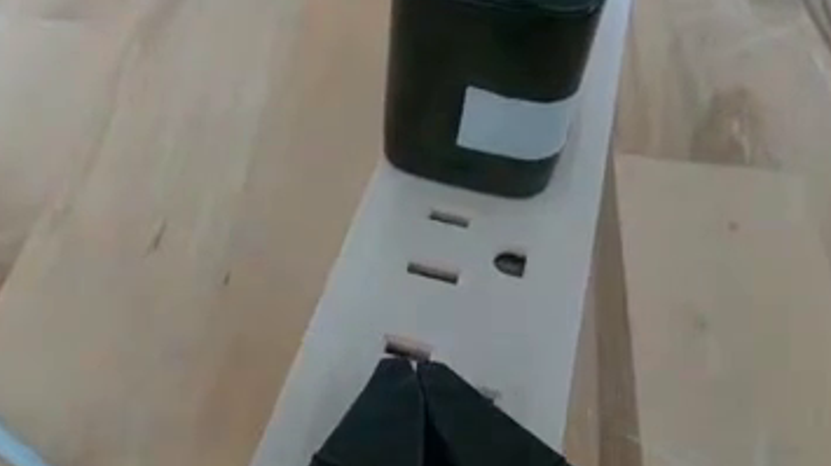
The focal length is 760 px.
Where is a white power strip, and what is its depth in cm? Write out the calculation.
Location: (427, 298)
Endpoints: (353, 225), (579, 320)
Size in the image = sqrt((579 - 353)^2 + (320 - 225)^2) = 245 px
True size: about 4.9 cm
Distance from the camera = focal length * true size / size in the image = 760 * 4.9 / 245 = 15.2 cm
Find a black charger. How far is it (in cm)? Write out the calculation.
Location: (495, 17)
Endpoints: (392, 17), (583, 65)
Size in the image = sqrt((583 - 392)^2 + (65 - 17)^2) = 197 px
True size: about 3.6 cm
Distance from the camera = focal length * true size / size in the image = 760 * 3.6 / 197 = 13.9 cm
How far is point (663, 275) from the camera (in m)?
0.182
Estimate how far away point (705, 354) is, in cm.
17.0
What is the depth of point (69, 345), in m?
0.174
